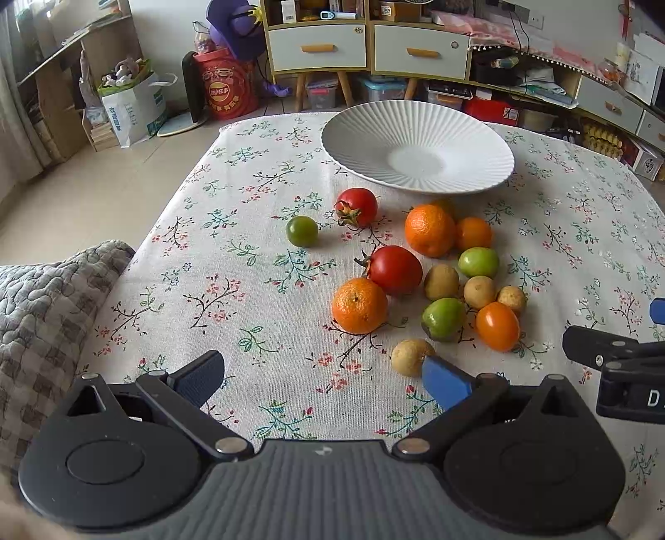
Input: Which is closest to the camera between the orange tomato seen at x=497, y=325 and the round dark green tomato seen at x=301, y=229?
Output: The orange tomato.
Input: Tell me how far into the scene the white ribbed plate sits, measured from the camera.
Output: 317 mm.
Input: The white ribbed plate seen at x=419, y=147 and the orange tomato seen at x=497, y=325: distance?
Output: 234 mm.
